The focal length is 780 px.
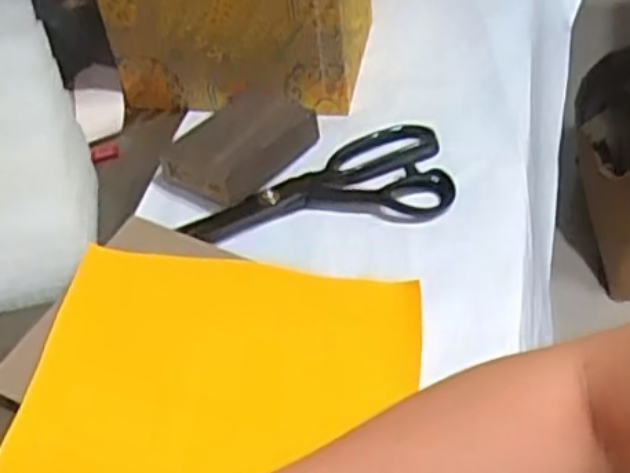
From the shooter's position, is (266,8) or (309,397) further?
(266,8)

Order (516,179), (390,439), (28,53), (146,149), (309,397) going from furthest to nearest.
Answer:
(146,149), (516,179), (28,53), (309,397), (390,439)

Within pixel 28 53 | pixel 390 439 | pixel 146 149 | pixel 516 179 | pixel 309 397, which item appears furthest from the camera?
pixel 146 149

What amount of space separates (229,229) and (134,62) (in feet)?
0.604

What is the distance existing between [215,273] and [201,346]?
0.167ft

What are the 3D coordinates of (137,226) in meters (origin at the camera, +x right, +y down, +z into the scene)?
(-0.116, -0.006, 0.514)

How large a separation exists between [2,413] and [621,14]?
186.8cm

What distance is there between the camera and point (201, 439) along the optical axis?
0.419 meters

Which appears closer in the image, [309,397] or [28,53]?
[309,397]

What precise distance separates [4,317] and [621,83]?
1245 millimetres

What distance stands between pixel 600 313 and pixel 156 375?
3.653 ft

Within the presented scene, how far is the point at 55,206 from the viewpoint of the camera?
50.8 cm

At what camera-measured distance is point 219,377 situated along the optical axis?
438mm

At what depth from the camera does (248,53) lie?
0.591 metres

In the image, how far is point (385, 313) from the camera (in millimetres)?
447

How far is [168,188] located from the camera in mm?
565

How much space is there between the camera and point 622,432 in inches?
12.90

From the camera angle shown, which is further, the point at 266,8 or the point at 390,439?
the point at 266,8

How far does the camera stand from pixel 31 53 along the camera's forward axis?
490 millimetres

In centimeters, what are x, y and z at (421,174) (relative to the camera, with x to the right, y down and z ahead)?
(7.5, -4.4, 54.6)

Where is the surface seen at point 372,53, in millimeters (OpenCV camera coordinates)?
(51, -160, 677)

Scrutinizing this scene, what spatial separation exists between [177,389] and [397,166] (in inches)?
9.00

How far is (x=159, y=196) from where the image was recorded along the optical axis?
22.30 inches
